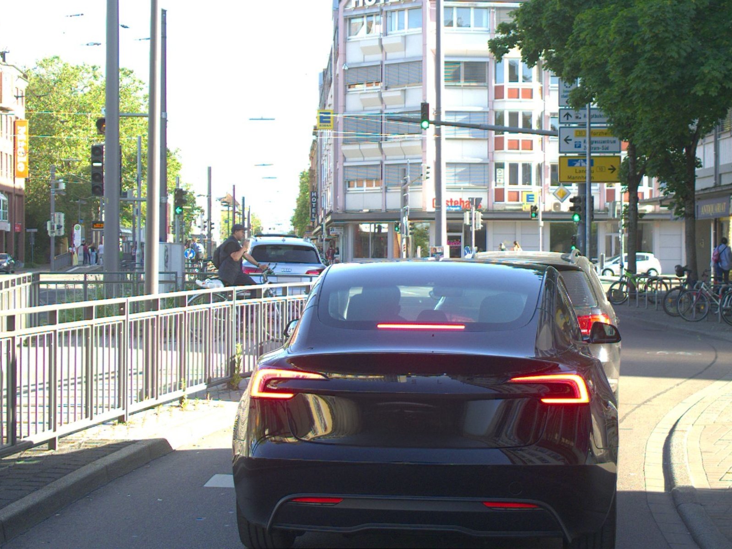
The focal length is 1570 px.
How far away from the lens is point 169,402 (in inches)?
485

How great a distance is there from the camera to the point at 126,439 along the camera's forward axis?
11073mm

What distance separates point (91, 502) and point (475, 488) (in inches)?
125

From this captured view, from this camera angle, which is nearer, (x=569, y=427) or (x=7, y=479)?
(x=569, y=427)

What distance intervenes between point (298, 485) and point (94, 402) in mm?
4179

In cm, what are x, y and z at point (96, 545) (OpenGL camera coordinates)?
(-137, -137, -800)

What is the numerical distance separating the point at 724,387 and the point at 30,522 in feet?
34.2

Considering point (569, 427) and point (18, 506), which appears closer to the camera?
point (569, 427)

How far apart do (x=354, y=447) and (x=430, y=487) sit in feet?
1.26

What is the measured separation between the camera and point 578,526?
6.76 meters

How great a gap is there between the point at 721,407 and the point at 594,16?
20477mm

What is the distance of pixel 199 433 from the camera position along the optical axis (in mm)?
11655

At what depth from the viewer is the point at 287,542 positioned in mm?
7641

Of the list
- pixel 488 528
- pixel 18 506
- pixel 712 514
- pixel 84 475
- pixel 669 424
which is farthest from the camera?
pixel 669 424

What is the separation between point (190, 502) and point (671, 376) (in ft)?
32.8

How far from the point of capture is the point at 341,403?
6867 mm

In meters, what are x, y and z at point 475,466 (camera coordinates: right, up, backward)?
(0.48, -0.83, -6.85)

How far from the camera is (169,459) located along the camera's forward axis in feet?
35.8

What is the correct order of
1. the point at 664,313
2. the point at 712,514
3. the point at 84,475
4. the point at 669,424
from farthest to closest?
1. the point at 664,313
2. the point at 669,424
3. the point at 84,475
4. the point at 712,514

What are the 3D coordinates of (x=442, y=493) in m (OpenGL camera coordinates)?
(0.33, -0.95, -6.82)

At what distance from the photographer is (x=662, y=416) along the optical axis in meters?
14.0

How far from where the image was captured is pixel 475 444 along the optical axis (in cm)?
680
